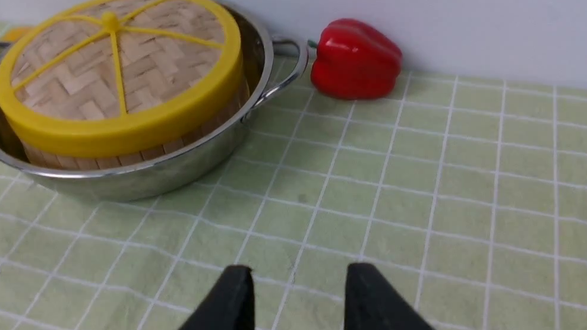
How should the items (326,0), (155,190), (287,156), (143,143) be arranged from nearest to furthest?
(143,143) → (155,190) → (287,156) → (326,0)

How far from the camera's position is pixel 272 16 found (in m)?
0.60

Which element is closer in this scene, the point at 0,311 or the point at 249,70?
the point at 0,311

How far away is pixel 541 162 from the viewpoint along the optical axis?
492 millimetres

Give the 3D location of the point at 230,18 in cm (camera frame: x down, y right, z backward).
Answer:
(-14.3, -6.2, -52.5)

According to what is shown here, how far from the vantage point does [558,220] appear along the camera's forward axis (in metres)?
0.45

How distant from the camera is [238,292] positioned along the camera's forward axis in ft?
0.33

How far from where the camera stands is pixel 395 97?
56.9 centimetres

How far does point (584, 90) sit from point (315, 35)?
0.28 meters

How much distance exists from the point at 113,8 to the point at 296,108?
0.681 feet

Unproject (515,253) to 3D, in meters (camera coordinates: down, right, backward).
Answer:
(0.070, 0.174, -0.429)

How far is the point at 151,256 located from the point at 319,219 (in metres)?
0.14

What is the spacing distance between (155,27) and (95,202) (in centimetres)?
17.0

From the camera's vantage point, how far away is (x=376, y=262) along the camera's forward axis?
432 mm

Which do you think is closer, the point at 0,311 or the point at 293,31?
the point at 0,311

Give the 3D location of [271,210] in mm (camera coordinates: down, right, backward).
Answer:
(41, -20, -474)

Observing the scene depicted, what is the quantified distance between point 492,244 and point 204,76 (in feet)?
0.91

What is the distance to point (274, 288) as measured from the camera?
0.42 m

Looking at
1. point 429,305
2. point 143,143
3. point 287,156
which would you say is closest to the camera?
point 429,305

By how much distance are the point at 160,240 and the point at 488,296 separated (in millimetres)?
266

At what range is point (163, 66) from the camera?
46.4cm

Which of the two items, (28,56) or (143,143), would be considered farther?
(28,56)

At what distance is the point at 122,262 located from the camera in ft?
1.47
